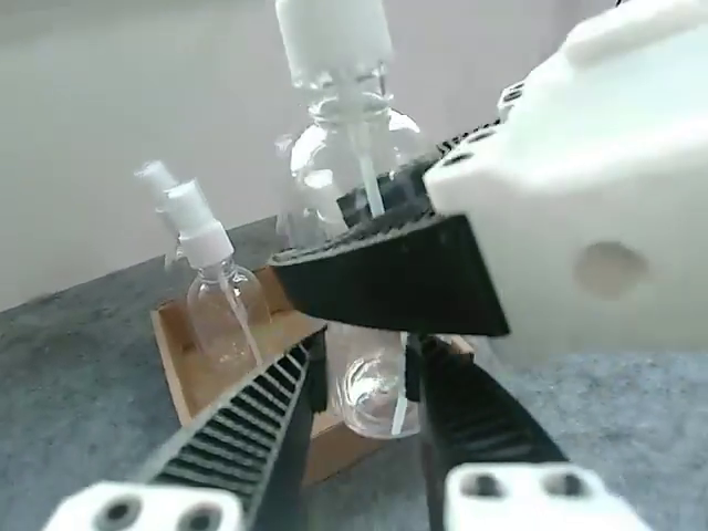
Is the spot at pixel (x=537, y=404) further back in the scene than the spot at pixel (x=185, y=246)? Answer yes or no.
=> Yes
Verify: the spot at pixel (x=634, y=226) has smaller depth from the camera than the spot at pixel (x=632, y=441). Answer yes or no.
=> Yes
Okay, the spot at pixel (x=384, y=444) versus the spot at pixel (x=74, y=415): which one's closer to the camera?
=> The spot at pixel (x=384, y=444)
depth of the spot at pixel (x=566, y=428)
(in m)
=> About 0.272 m
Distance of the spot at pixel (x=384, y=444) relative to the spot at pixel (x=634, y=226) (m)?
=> About 0.220 m
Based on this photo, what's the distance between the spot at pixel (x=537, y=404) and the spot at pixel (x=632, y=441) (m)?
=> About 0.049 m
